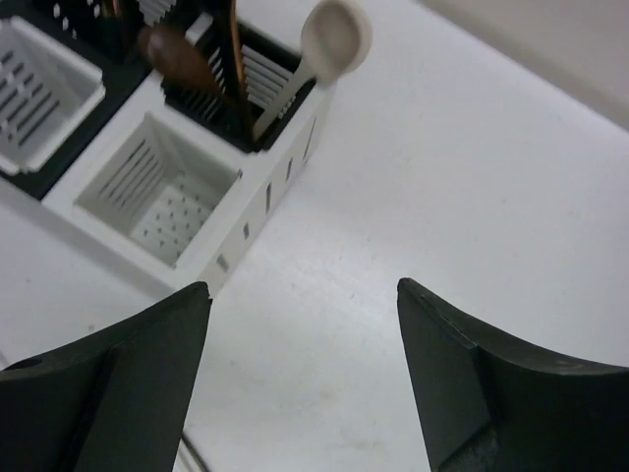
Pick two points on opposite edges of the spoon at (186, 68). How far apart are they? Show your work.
Physical size ≈ 2.7 cm
Endpoints: (172, 83), (201, 54)
Size in pixels = sqrt((201 - 172)^2 + (83 - 54)^2) = 41 px
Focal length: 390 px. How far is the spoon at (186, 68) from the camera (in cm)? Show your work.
Distance = focal length * physical size / size in pixels = 390 * 2.7 / 41 = 25.7 cm
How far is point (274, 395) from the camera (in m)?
0.355
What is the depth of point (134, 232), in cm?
34.0
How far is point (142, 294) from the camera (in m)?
0.353
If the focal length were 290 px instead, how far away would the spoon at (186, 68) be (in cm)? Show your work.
Distance = focal length * physical size / size in pixels = 290 * 2.7 / 41 = 19.1 cm
